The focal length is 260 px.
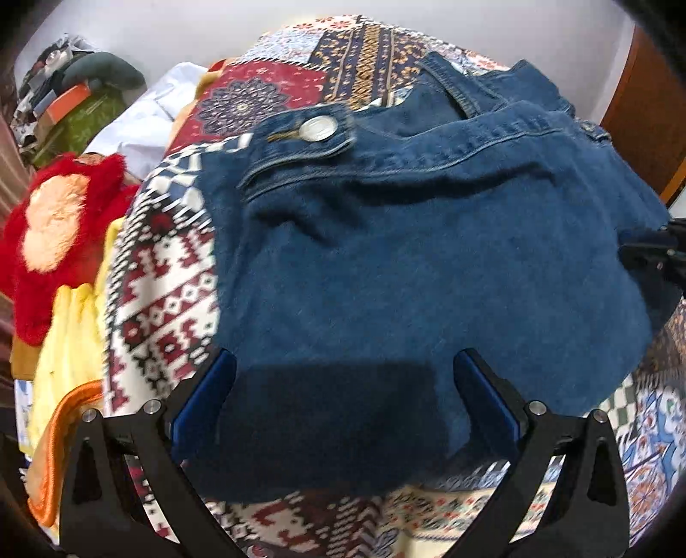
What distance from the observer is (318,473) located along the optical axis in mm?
94

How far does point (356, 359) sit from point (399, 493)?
77 millimetres

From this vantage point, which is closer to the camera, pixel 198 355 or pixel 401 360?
pixel 401 360

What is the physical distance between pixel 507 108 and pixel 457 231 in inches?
4.95

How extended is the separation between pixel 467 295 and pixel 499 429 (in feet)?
0.204

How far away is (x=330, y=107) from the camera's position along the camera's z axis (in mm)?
112

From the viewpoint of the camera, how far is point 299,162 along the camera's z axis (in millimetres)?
111

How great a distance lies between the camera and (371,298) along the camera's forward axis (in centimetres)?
11.5

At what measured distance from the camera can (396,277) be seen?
11.7 centimetres

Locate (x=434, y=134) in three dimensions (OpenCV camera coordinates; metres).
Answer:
(0.056, -0.088, 0.141)

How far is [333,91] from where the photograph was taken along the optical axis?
0.276 m

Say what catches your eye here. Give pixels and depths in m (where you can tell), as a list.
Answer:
- blue denim jacket (429, 266): 0.117 m
- red plush toy (56, 232)
- patchwork quilt (163, 275): 0.135 m

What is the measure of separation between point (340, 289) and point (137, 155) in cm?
46.0

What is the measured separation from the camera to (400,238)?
0.410 ft

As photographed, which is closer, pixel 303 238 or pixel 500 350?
pixel 500 350

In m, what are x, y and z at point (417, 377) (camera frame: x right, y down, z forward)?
(0.030, 0.042, 0.101)

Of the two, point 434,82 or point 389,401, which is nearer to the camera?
point 389,401

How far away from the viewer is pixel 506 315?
4.09 inches
